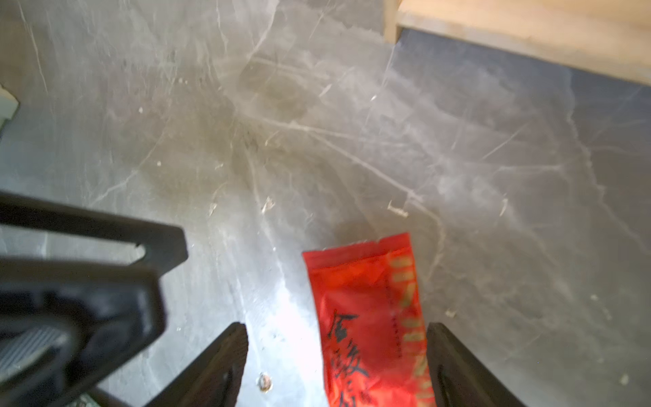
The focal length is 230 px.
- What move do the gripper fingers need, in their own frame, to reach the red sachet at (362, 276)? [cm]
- 1.4 cm to the right, then 0.9 cm up, then 2.2 cm forward
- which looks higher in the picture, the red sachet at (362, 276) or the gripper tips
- the red sachet at (362, 276)
